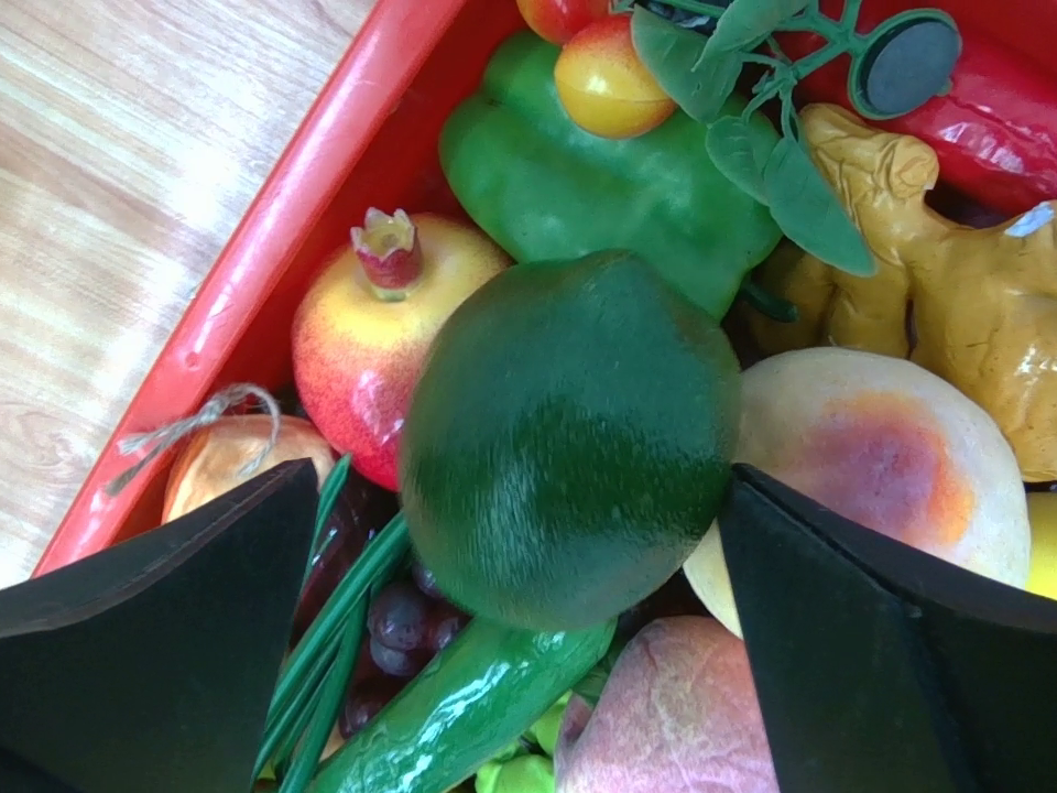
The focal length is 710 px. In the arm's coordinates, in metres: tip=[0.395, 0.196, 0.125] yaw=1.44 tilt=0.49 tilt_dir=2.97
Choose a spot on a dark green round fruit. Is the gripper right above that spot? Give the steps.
Dark green round fruit: at (573, 437)
Going straight down, the gripper lands at: (511, 475)
Offset right in the picture ≈ 0.010 m
Offset up in the picture ≈ 0.022 m
Picture right, in the arm's axes = (cos(yaw), sin(yaw)) = (cos(1.44), sin(1.44)) = (0.130, 0.991)
Picture up, in the arm's axes = (-sin(yaw), cos(yaw)) = (-0.991, 0.130)
Move = offset right * picture right + offset up * picture up = 0.010 * (0.130, 0.991) + 0.022 * (-0.991, 0.130) = (-0.021, 0.013) m
Goal = tip + move = (0.395, 0.196) + (-0.021, 0.013) = (0.374, 0.209) m
Length of the move = sqrt((-0.021)^2 + 0.013^2) = 0.025 m
Lined up (within 0.02 m)? 0.025 >= 0.02, so no
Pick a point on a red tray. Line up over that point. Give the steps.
Red tray: at (298, 216)
Going straight down, the gripper lands at: (511, 475)
Offset right in the picture ≈ -0.045 m
Offset up in the picture ≈ 0.051 m
Picture right, in the arm's axes = (cos(yaw), sin(yaw)) = (cos(1.44), sin(1.44)) = (0.130, 0.991)
Picture up, in the arm's axes = (-sin(yaw), cos(yaw)) = (-0.991, 0.130)
Move = offset right * picture right + offset up * picture up = -0.045 * (0.130, 0.991) + 0.051 * (-0.991, 0.130) = (-0.056, -0.038) m
Goal = tip + move = (0.395, 0.196) + (-0.056, -0.038) = (0.339, 0.158) m
Length of the move = sqrt((-0.056)^2 + (-0.038)^2) = 0.068 m
Lined up already (within 0.02 m)? 0.068 >= 0.02, so no
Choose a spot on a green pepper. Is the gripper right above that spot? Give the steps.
Green pepper: at (579, 183)
Going straight down, the gripper lands at: (511, 475)
Offset right in the picture ≈ 0.017 m
Offset up in the picture ≈ 0.055 m
Picture right, in the arm's axes = (cos(yaw), sin(yaw)) = (cos(1.44), sin(1.44)) = (0.130, 0.991)
Picture up, in the arm's axes = (-sin(yaw), cos(yaw)) = (-0.991, 0.130)
Move = offset right * picture right + offset up * picture up = 0.017 * (0.130, 0.991) + 0.055 * (-0.991, 0.130) = (-0.052, 0.024) m
Goal = tip + move = (0.395, 0.196) + (-0.052, 0.024) = (0.343, 0.220) m
Length of the move = sqrt((-0.052)^2 + 0.024^2) = 0.057 m
Lined up (within 0.02 m)? 0.057 >= 0.02, so no
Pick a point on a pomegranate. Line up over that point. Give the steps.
Pomegranate: at (364, 332)
Going straight down, the gripper lands at: (511, 475)
Offset right in the picture ≈ -0.035 m
Offset up in the picture ≈ 0.021 m
Picture right, in the arm's axes = (cos(yaw), sin(yaw)) = (cos(1.44), sin(1.44)) = (0.130, 0.991)
Picture up, in the arm's axes = (-sin(yaw), cos(yaw)) = (-0.991, 0.130)
Move = offset right * picture right + offset up * picture up = -0.035 * (0.130, 0.991) + 0.021 * (-0.991, 0.130) = (-0.025, -0.032) m
Goal = tip + move = (0.395, 0.196) + (-0.025, -0.032) = (0.370, 0.164) m
Length of the move = sqrt((-0.025)^2 + (-0.032)^2) = 0.041 m
Lined up already (within 0.02 m)? 0.041 >= 0.02, so no
